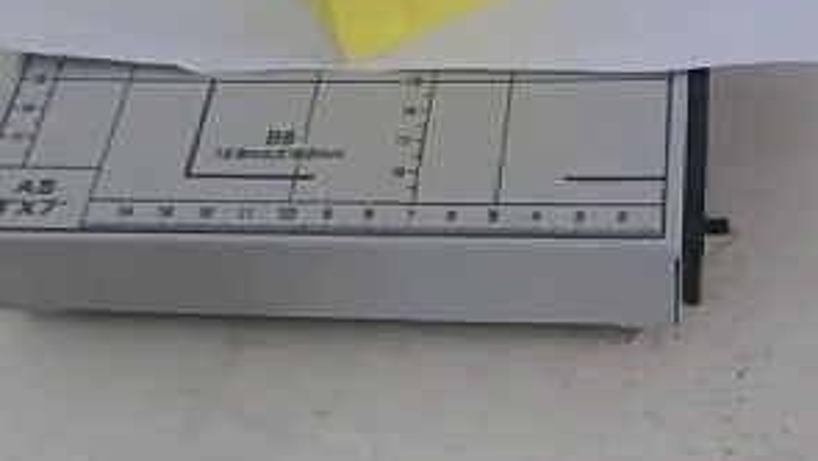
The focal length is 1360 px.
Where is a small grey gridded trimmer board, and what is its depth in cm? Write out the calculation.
Pixel: (295, 193)
Opposite edges: (328, 317), (333, 72)
Size in the image = √((333 − 328)² + (317 − 72)²) = 245 px
Physical size ≈ 6.3 cm
Distance from the camera = focal length × physical size ÷ size in the image = 1360 × 6.3 ÷ 245 = 35.0 cm
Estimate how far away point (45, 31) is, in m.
0.368
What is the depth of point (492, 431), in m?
0.333
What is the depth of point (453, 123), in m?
0.338
